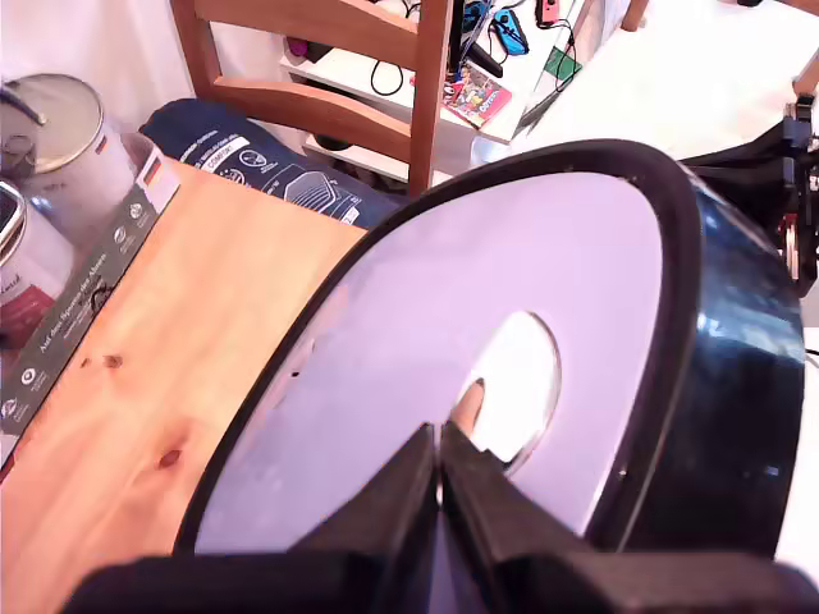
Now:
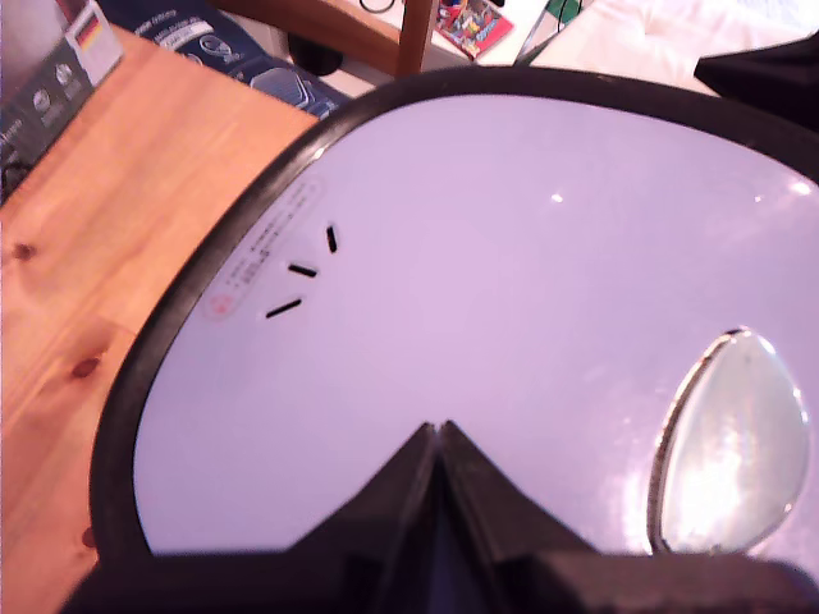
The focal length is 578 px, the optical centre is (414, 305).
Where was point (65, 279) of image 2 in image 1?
[148, 382]
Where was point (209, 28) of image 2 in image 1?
[246, 143]
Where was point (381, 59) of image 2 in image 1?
[396, 149]
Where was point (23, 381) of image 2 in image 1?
[121, 473]
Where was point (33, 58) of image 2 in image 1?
[113, 204]
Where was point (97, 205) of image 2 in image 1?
[170, 316]
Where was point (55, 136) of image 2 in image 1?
[131, 259]
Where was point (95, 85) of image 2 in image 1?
[159, 212]
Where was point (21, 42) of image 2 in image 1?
[103, 194]
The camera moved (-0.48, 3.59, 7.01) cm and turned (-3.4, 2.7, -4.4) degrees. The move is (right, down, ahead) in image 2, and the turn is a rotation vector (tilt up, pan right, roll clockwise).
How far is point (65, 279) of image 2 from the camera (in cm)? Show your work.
Match in image 1: (148, 382)
Lens distortion: small
With the camera's turn undone = (148, 382) rotated by (3.4, -2.7, 4.4) degrees = (112, 327)
Shift in y = 327 − 279 = 48 px
Pixels from centre = 327 − 305 = 22 px
Depth = (focal length × move down − pixels from centre × move ahead) / shift = (578 × 3.59 − 22 × 7.01) / 48 = (2075.02 − 154.22) / 48 = 1920.8 / 48 = 40.0 cm
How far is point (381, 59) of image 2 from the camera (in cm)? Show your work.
Match in image 1: (396, 149)
Lens distortion: small
With the camera's turn undone = (396, 149) rotated by (3.4, -2.7, 4.4) degrees = (382, 109)
Shift in y = 109 − 59 = 50 px
Pixels from centre = 109 − 305 = -196 px
Depth = (focal length × move down − pixels from centre × move ahead) / shift = (578 × 3.59 − (-196) × 7.01) / 50 = (2075.02 − (-1373.96)) / 50 = 3448.98 / 50 = 69.0 cm
